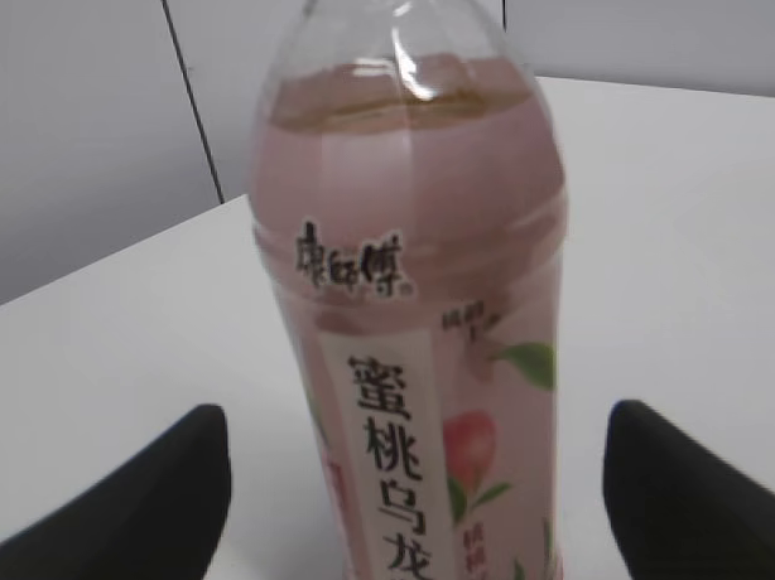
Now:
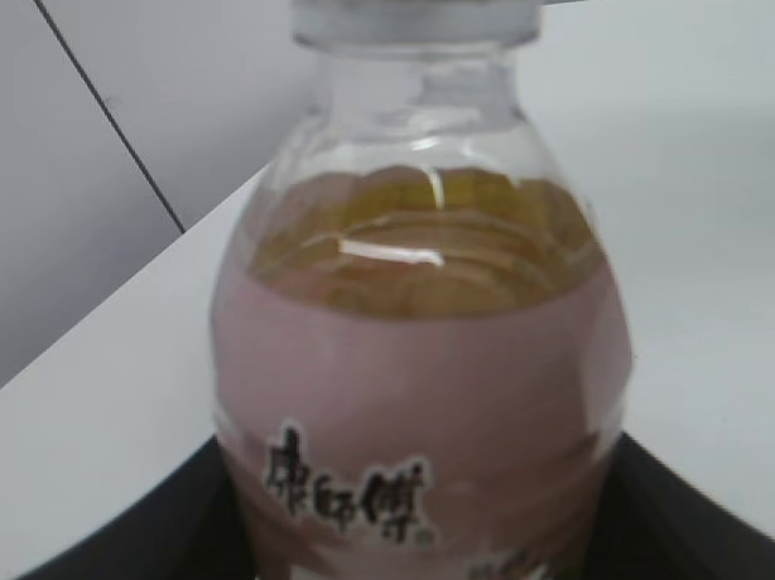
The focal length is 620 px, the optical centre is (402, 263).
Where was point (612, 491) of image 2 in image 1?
on the gripper
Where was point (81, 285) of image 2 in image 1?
[110, 228]
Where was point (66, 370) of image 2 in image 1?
[80, 288]
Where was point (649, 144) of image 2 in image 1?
[663, 214]
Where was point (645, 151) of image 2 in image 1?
[658, 219]
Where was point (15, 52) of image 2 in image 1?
[115, 4]
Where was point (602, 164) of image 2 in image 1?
[616, 222]
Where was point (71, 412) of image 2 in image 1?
[75, 323]
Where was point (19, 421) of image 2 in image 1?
[25, 321]
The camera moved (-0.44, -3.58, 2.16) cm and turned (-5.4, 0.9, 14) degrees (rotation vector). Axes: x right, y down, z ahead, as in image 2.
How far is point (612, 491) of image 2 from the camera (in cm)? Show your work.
Same point in image 1: it moves with the camera, so can't triangulate
Depth ≈ 9.2 cm
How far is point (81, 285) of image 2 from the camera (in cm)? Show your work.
Same point in image 1: (110, 228)
Lens distortion: small
Corrected for the turn = (110, 228) rotated by (5.4, -0.9, -14) degrees = (90, 243)
Shift in y = 243 − 285 = -42 px
Pixels from centre = 243 − 263 = -20 px
Depth = (focal length × move down − pixels from centre × move ahead) / shift = (620 × (-3.58) − (-20) × 2.16) / (-42) = (-2219.6 − (-43.2)) / (-42) = -2176.4 / (-42) = 51.8 cm
